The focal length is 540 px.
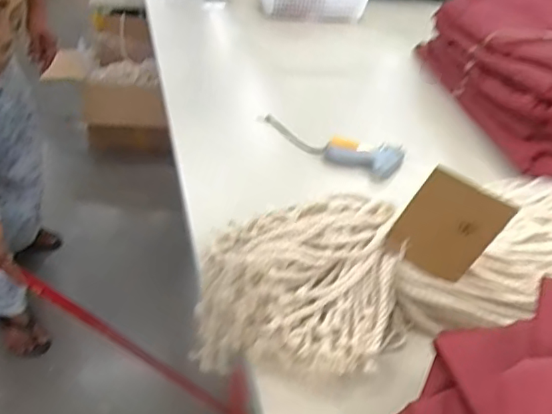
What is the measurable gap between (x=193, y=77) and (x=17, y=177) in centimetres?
56.4

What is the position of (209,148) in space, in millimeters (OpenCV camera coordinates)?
(-214, -189, 1724)

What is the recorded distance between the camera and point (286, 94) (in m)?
1.780

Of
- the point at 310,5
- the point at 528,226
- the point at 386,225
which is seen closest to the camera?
the point at 386,225

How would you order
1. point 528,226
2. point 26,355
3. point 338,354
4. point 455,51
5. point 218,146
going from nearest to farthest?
point 338,354, point 528,226, point 455,51, point 26,355, point 218,146

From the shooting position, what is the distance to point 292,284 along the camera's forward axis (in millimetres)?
517

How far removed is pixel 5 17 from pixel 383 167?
74.2cm

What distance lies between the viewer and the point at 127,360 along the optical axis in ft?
3.988

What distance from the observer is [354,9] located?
1.494 meters

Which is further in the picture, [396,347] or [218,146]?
[218,146]

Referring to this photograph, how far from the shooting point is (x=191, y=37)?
4.962 feet

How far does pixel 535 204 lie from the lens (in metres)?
0.756

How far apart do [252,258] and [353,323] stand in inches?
4.50

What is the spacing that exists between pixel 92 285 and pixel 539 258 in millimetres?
1577

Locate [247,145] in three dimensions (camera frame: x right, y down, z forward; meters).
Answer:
(-0.094, -0.204, 1.785)

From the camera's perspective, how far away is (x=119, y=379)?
1.214m

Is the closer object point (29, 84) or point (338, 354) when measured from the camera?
point (338, 354)

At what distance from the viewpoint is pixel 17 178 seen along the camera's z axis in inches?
53.16

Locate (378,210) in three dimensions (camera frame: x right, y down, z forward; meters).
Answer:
(0.105, 0.004, 0.553)

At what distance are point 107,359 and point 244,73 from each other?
0.925 metres

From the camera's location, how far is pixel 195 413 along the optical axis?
47.84 inches

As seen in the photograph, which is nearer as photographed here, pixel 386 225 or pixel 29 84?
pixel 386 225

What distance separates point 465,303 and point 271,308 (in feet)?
0.667
